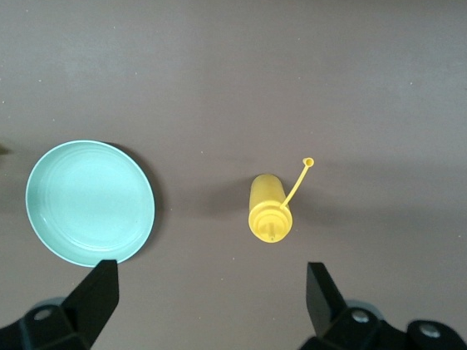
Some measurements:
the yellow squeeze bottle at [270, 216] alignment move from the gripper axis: 5 cm right and 3 cm down
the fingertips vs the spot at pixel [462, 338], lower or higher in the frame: higher
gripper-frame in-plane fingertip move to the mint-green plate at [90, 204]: 21 cm left and 6 cm down
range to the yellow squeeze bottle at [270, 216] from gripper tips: 18 cm
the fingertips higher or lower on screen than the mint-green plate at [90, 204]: lower
